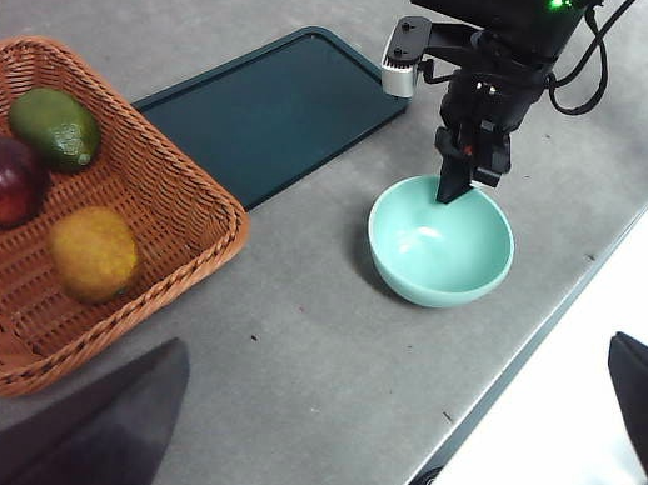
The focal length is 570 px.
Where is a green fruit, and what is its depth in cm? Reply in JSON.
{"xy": [54, 130], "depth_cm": 44.7}
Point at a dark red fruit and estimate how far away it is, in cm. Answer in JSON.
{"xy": [14, 179], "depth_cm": 41.4}
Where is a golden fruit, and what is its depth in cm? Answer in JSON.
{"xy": [95, 255], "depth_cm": 39.4}
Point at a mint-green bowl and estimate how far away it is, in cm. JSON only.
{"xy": [442, 241], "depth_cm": 50.7}
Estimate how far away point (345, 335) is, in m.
0.453
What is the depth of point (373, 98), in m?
0.625
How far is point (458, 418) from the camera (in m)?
0.430
